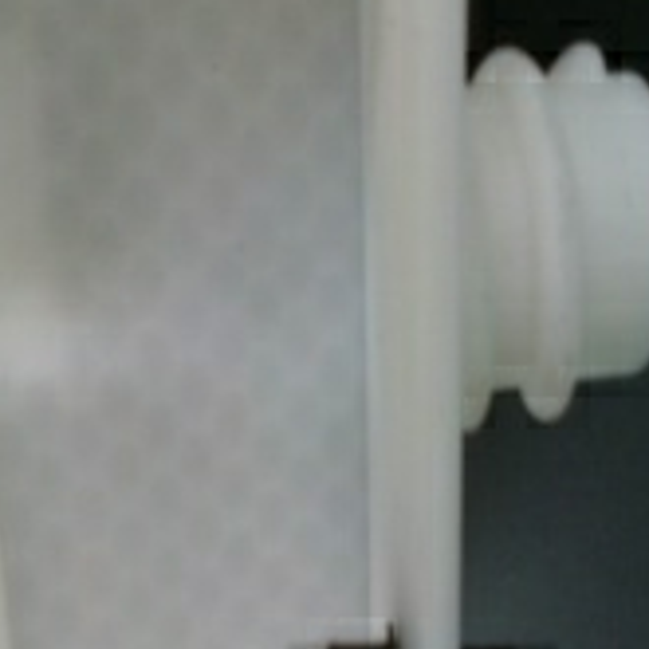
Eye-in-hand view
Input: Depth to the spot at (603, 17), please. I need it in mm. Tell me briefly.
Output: The camera is 102 millimetres from the spot at (603, 17).
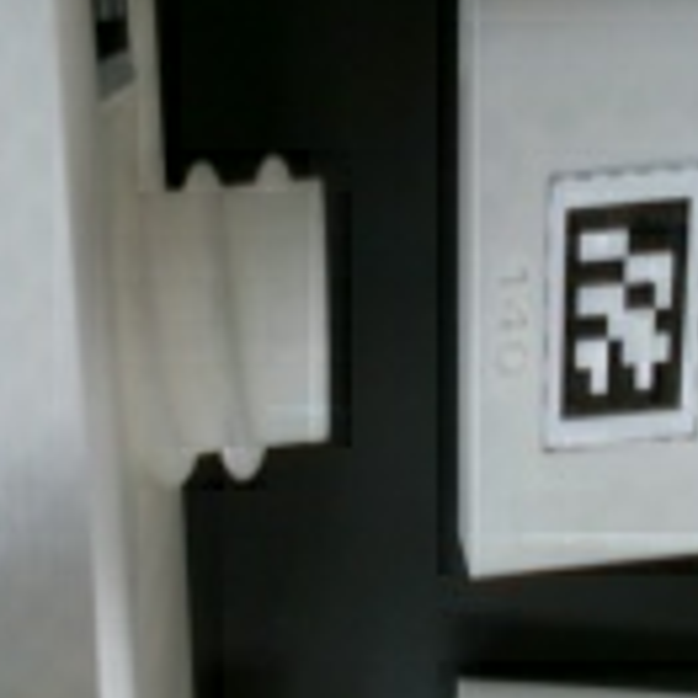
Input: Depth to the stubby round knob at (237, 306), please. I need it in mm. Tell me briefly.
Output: The camera is 104 millimetres from the stubby round knob at (237, 306).
